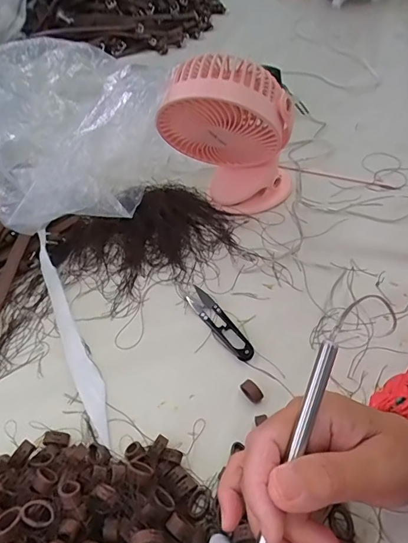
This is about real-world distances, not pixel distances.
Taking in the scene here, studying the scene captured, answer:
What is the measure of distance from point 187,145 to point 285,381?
0.285 metres

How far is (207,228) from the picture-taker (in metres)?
0.500

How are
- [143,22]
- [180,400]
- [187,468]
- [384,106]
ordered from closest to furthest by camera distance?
[187,468] < [180,400] < [384,106] < [143,22]

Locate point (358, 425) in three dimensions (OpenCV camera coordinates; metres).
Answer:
(0.080, 0.080, 0.217)

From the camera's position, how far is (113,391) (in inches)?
15.00

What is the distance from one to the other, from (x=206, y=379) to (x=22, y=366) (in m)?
0.181

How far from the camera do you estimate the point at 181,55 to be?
35.02 inches

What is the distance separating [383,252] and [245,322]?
6.88 inches

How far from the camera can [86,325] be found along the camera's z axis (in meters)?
0.430

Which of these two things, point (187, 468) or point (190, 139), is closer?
point (187, 468)

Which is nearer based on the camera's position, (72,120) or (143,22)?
(72,120)

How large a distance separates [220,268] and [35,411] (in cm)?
23.4

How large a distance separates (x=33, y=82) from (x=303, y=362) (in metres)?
0.446

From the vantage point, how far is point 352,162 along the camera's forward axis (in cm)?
57.5

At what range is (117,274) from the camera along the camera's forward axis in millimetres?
472

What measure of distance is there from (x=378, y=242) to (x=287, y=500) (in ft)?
1.131

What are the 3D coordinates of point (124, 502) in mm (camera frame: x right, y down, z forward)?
(-53, 152, 274)

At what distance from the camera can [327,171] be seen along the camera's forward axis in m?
0.563

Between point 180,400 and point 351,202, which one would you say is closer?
point 180,400

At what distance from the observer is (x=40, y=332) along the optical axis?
17.02 inches

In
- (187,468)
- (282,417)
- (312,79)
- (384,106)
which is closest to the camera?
(282,417)

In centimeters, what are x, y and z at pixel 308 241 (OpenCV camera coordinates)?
(11.9, -3.4, 47.6)

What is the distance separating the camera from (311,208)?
511mm
